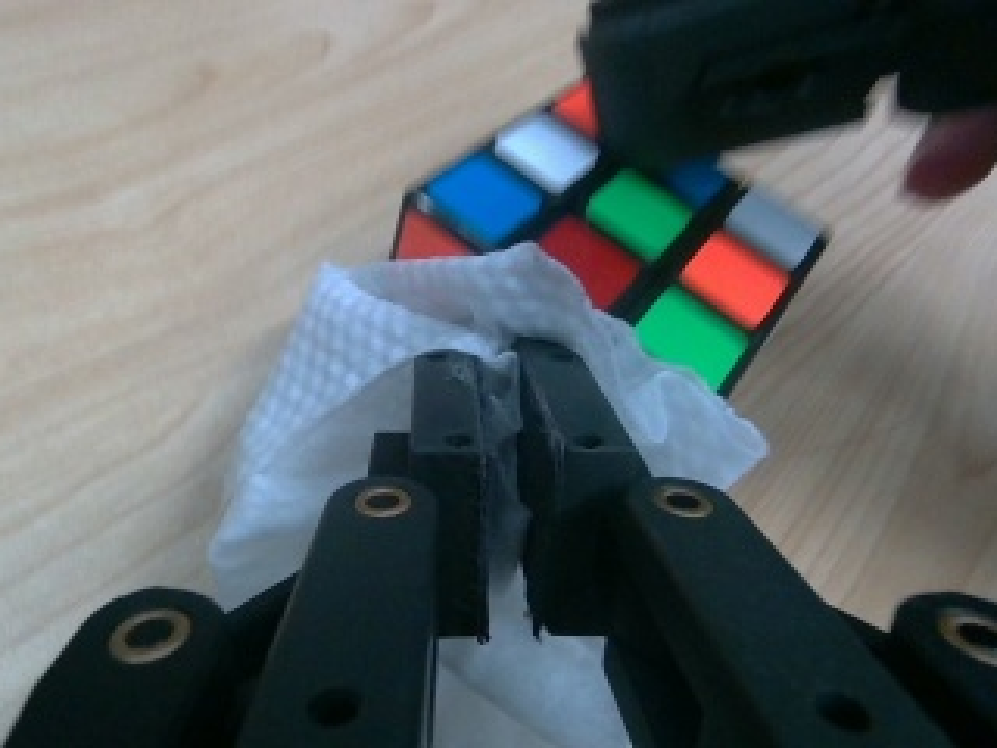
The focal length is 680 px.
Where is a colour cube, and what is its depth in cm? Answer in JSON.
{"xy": [690, 254], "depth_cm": 11.1}
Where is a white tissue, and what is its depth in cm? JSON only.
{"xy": [391, 310], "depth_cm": 9.7}
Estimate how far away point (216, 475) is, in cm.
13.1
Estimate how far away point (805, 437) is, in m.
0.168
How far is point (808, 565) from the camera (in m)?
0.148
